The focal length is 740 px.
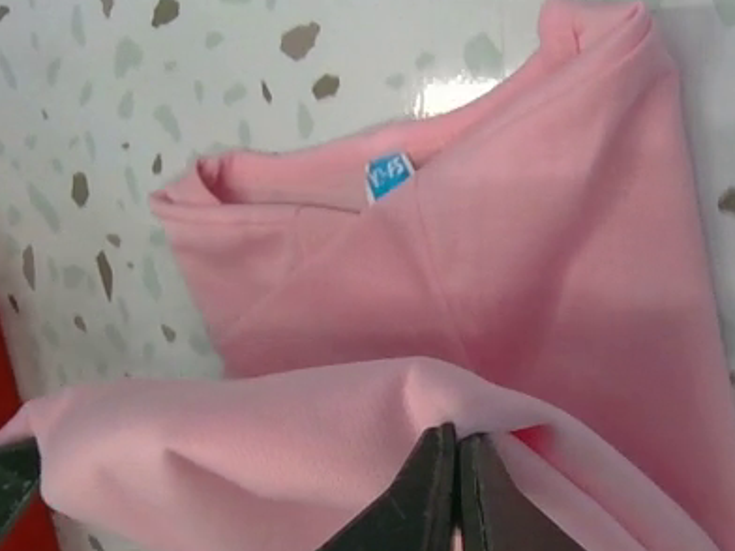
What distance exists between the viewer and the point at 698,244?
0.688 feet

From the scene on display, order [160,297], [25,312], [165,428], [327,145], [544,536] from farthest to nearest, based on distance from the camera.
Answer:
[25,312] > [160,297] > [327,145] > [165,428] > [544,536]

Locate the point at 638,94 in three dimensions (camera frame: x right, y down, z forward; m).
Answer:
(0.076, -0.051, 0.205)

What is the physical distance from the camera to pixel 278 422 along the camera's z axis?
0.598 feet

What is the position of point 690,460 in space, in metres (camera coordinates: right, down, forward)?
(0.101, 0.058, 0.216)

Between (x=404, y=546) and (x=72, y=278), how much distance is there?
389mm

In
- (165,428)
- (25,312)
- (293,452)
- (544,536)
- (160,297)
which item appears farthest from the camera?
(25,312)

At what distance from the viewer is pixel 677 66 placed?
21.0 centimetres

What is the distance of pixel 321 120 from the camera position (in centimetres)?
29.7

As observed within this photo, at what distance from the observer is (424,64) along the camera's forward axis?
0.263 meters

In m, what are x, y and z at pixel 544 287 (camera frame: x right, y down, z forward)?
(0.057, 0.004, 0.234)

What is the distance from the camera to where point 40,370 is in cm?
47.9

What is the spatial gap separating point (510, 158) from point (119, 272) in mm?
249

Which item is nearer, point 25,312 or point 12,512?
point 12,512

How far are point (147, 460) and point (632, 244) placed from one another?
15.2 cm

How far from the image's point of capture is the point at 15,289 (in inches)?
18.66

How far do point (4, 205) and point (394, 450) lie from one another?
0.373 meters

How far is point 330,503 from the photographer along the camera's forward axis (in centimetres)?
17.1

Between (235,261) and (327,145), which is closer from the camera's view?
(327,145)

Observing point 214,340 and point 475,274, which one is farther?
point 214,340

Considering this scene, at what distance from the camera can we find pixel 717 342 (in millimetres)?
211

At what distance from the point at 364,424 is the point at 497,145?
0.105 m

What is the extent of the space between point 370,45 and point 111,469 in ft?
0.548
